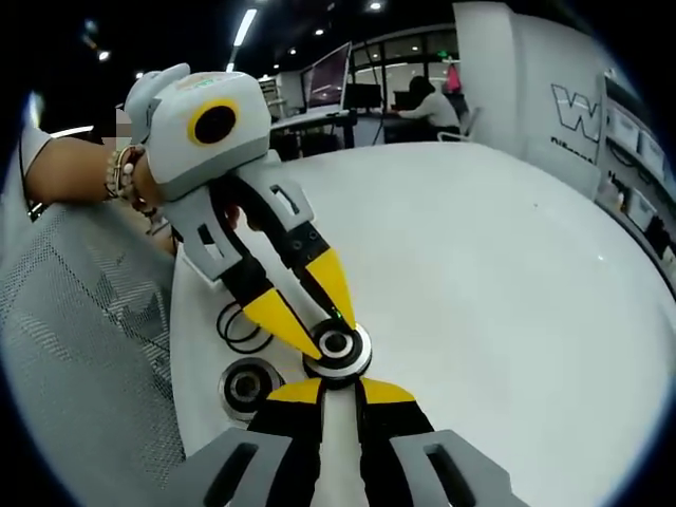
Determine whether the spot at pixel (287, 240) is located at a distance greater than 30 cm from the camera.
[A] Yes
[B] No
B
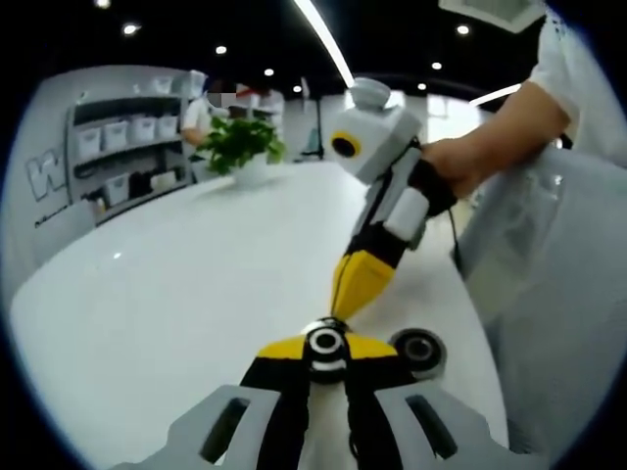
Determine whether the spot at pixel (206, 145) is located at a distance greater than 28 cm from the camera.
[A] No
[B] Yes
B
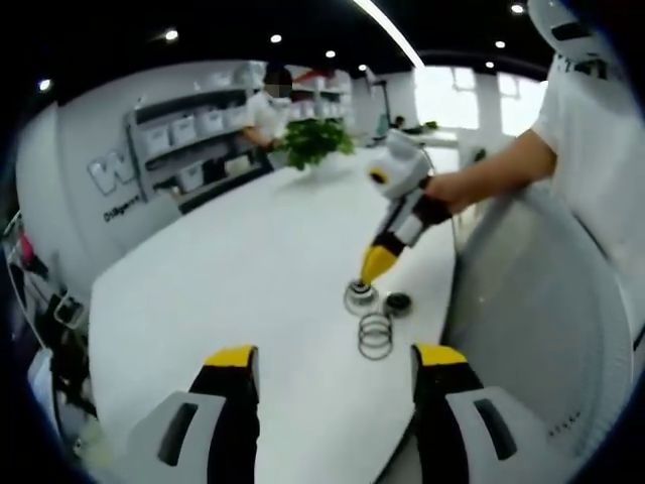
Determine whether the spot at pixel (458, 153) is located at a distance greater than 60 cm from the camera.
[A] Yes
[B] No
A
